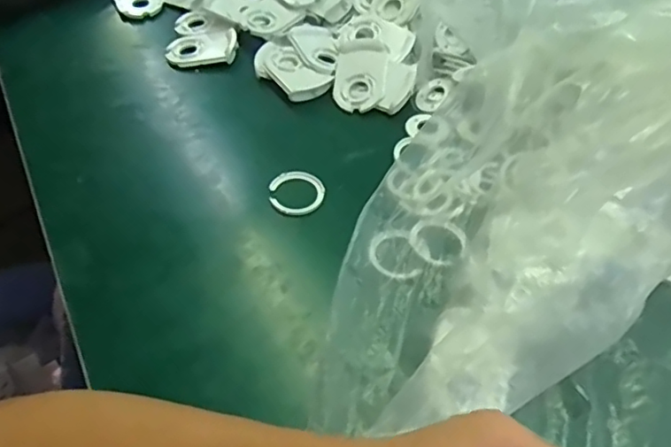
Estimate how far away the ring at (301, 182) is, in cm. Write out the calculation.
Endpoints: (268, 194), (325, 194)
Actual span ≈ 5.3 cm
Span in the image = 325 - 268 = 57 px
Focal length ≈ 580 px
Depth = focal length * actual span / span in the image = 580 * 5.3 / 57 = 53.9 cm
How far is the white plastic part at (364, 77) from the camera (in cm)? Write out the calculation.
Endpoints: (360, 40), (360, 114)
Actual span ≈ 8.1 cm
Span in the image = 114 - 40 = 74 px
Depth = focal length * actual span / span in the image = 580 * 8.1 / 74 = 63.5 cm
